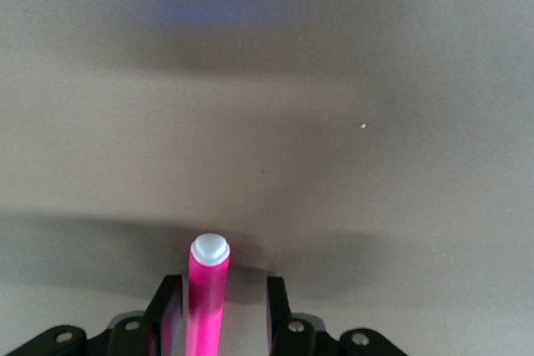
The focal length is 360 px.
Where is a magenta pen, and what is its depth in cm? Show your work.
Position in the image: (211, 250)
Opposite edges: (188, 310), (222, 313)
Size in the image = √((222 − 188)² + (313 − 310)²) = 34 px
Real size ≈ 1.4 cm
Depth = focal length × real size ÷ size in the image = 360 × 1.4 ÷ 34 = 14.8 cm
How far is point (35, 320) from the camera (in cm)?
17.5
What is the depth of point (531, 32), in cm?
10.8
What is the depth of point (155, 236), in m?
0.149
